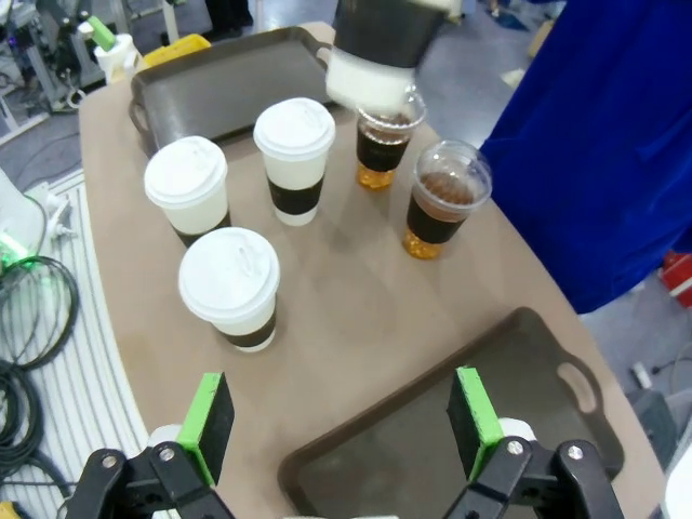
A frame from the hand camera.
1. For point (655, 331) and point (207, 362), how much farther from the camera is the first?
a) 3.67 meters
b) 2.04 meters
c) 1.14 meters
c)
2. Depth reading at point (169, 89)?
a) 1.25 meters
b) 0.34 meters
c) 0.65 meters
c)
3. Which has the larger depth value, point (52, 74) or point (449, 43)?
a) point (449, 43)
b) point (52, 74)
a)
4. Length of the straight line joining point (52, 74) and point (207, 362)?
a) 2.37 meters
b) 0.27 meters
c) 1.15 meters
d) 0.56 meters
a)
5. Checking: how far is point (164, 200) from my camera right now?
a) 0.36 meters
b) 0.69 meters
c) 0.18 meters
a)
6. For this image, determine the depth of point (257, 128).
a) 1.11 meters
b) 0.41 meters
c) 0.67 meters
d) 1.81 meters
b)
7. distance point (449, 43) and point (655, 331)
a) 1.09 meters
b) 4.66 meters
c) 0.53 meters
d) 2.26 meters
d)
